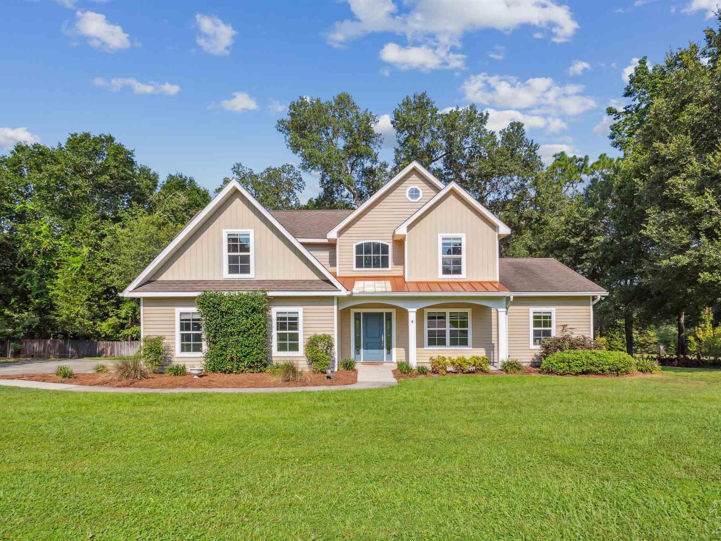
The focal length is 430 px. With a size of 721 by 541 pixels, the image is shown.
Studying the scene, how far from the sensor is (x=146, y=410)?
9756mm

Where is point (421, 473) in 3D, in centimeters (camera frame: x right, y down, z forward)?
(82, 270, 568)

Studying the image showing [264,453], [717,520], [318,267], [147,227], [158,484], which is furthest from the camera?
[147,227]

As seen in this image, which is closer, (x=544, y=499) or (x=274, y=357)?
(x=544, y=499)

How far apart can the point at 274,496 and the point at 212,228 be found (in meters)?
12.7

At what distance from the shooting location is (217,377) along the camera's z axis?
46.3ft

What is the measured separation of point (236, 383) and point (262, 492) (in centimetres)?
847

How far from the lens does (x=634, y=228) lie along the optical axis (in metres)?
23.6

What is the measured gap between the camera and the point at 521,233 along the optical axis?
33.5 m

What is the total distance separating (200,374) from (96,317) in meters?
13.8

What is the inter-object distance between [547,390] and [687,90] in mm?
16069

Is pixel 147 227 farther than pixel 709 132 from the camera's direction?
Yes

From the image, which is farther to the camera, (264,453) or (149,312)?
(149,312)

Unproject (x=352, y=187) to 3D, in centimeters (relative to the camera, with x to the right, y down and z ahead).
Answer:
(-67, -711, 3667)

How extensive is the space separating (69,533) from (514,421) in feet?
23.3

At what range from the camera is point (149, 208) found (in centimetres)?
3723

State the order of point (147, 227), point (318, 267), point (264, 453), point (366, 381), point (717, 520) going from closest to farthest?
point (717, 520) → point (264, 453) → point (366, 381) → point (318, 267) → point (147, 227)

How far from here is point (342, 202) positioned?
3770 centimetres

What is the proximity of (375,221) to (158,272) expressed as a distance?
877 cm

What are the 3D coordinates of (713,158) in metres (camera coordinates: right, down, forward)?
(14.04, -4.45, 16.53)

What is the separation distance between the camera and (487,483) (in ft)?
17.3

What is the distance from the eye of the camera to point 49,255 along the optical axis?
25.7 meters

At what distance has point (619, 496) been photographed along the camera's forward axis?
16.1 feet
